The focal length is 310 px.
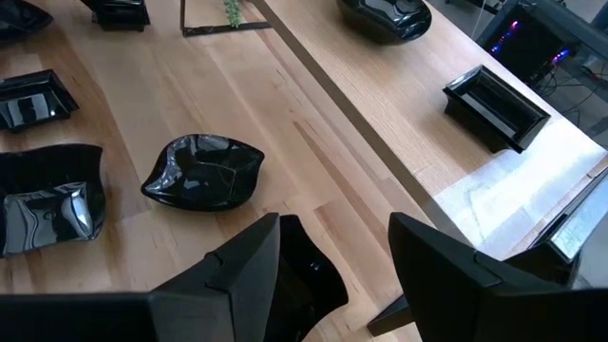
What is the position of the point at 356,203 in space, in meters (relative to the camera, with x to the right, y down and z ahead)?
(0.052, 0.035, 0.334)

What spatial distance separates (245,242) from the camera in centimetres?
7.9

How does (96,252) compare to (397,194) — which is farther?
(397,194)

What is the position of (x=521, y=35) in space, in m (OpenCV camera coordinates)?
(1.608, -1.031, 2.305)

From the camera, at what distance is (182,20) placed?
40.2cm

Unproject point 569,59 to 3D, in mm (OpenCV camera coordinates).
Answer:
(1942, -836, 2268)

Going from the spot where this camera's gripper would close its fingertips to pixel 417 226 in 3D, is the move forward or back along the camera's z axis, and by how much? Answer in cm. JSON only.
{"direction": "back", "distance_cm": 1.9}

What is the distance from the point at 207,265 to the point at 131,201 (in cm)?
24.0

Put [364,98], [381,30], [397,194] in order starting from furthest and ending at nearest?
[397,194], [381,30], [364,98]

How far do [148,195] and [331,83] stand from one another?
0.568 ft

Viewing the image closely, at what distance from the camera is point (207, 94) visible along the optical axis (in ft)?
1.201

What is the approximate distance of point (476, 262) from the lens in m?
0.067

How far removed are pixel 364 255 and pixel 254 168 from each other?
0.447 feet

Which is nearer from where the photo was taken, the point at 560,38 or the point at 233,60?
the point at 233,60

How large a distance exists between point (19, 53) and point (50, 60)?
0.028 meters

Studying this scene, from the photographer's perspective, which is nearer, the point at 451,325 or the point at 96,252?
the point at 451,325

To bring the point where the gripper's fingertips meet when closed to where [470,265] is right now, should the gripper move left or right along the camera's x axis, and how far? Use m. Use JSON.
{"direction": "right", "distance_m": 0.024}

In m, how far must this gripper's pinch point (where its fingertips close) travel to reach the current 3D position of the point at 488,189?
0.123

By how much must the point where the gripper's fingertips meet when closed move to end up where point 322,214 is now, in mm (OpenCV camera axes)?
(3, 25, 205)

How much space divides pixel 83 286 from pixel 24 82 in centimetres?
21.0

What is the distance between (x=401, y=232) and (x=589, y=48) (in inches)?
115.95

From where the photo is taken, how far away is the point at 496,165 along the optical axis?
199 mm

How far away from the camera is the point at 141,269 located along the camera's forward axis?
0.785 feet

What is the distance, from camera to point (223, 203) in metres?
0.267

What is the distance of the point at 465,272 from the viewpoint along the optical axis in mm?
64

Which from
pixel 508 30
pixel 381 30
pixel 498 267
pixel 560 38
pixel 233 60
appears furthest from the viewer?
pixel 508 30

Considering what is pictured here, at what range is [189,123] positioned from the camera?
0.334m
